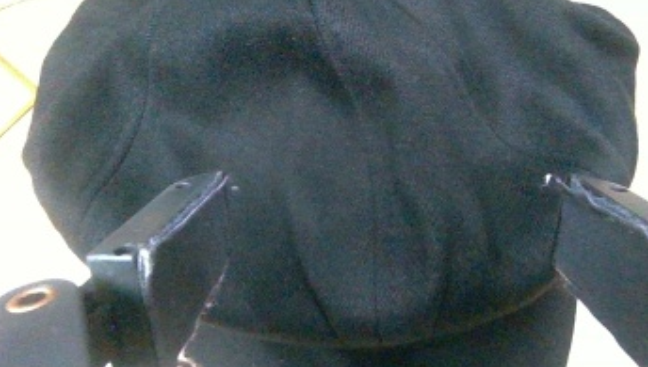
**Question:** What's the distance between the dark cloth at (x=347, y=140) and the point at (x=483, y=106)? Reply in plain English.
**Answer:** From the dark cloth at (x=347, y=140) to the point at (x=483, y=106) it is 4.9 cm.

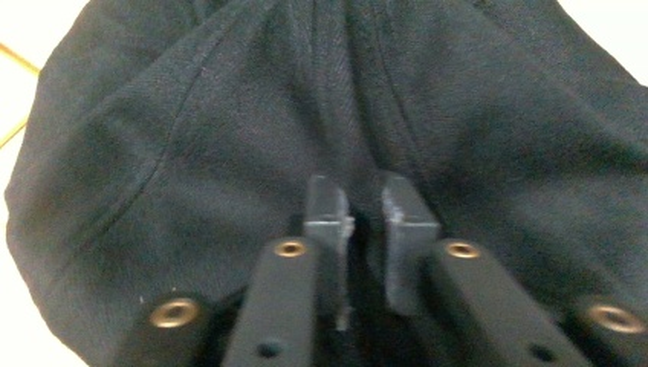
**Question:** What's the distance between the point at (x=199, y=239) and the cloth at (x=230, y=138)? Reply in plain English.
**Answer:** From the point at (x=199, y=239) to the cloth at (x=230, y=138) it is 3.8 cm.

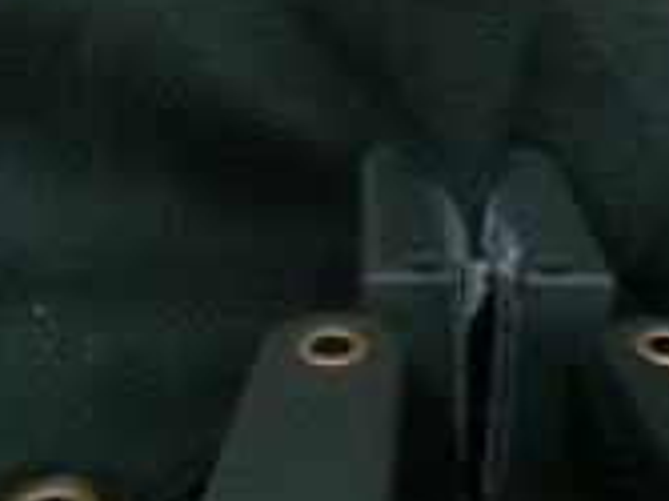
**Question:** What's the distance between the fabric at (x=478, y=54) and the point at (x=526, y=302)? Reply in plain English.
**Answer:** From the fabric at (x=478, y=54) to the point at (x=526, y=302) it is 5.0 cm.

